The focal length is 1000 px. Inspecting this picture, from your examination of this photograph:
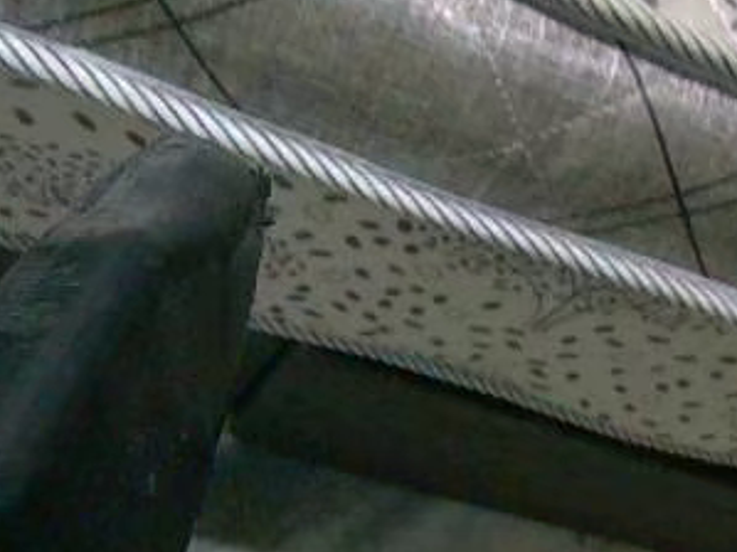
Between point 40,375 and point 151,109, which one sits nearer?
point 40,375

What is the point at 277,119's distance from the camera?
0.27 meters

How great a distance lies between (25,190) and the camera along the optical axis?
13.13 inches

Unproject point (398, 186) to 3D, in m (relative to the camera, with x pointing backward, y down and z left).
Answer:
(-0.275, -0.025, -0.008)

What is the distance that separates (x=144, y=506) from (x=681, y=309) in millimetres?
251

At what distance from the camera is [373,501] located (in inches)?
24.57

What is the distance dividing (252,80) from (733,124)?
12.8 cm

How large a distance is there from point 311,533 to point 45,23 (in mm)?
415

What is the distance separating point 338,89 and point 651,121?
0.271 feet

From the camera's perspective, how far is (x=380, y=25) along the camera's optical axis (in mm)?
242

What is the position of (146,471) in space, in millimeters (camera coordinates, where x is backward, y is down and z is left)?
(-77, 14, 16)

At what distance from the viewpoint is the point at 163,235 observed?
0.256 ft

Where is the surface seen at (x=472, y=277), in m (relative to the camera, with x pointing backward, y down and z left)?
(-0.317, 0.000, -0.033)

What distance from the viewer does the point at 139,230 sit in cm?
7.7

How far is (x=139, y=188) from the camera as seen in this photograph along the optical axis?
85 millimetres

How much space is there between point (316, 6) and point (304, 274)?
124 mm

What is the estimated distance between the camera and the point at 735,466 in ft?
1.44

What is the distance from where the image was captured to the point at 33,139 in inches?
11.76

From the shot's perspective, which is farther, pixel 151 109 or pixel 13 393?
pixel 151 109

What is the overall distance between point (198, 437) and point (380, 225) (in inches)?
8.33
